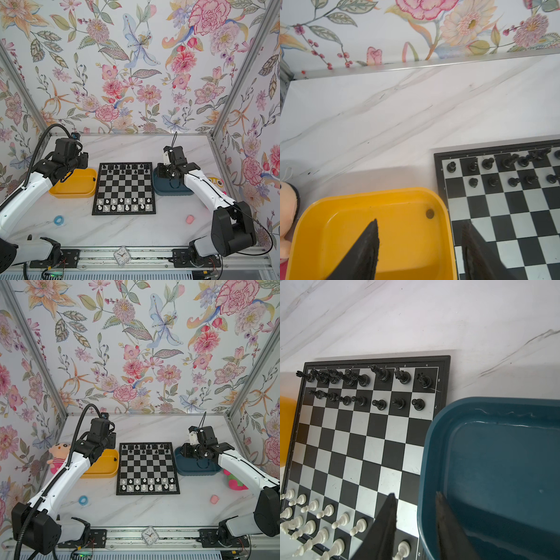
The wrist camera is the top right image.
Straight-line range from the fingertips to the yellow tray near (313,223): 27.8 cm.
